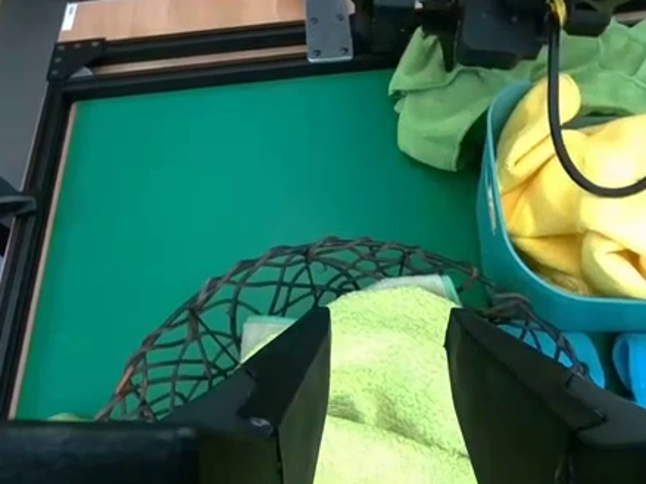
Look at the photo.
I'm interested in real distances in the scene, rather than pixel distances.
As the crow flies, point [417, 59] to point [111, 77] is 13.5 inches.
Of the pair point [486, 53] and point [640, 90], the one farther out is point [640, 90].
Looking through the camera, point [111, 77] is about 21.5 inches away.
Taking depth into account, point [305, 172] and point [486, 53] are 8.6 inches apart.
Relative to the camera, point [137, 202] sits at a depth of 18.9 inches.
From the camera, point [323, 90] is more distant than point [417, 59] by 3.0 inches.
